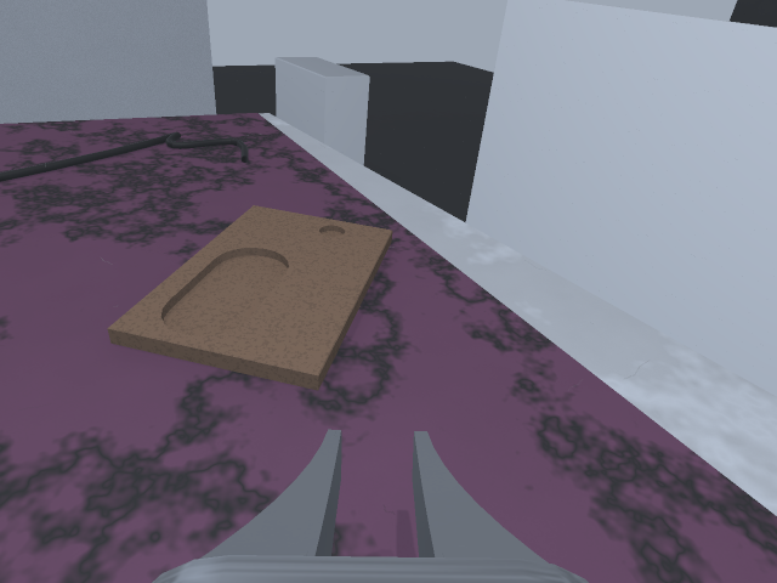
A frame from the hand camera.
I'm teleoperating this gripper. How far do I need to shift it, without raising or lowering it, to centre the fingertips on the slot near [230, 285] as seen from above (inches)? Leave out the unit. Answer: 5.3
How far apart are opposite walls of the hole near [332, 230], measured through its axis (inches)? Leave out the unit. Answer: 0.6
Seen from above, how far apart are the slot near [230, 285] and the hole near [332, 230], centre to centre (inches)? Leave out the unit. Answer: 3.1
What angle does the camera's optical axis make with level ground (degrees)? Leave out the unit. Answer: 32
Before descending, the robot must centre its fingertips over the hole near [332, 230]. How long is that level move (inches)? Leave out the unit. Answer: 7.3
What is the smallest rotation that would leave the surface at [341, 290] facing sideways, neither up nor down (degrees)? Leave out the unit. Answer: 90
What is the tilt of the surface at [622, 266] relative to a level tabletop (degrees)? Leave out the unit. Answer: 90
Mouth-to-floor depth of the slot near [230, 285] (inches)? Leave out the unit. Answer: 0.2
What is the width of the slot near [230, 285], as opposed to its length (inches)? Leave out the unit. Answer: 1.5
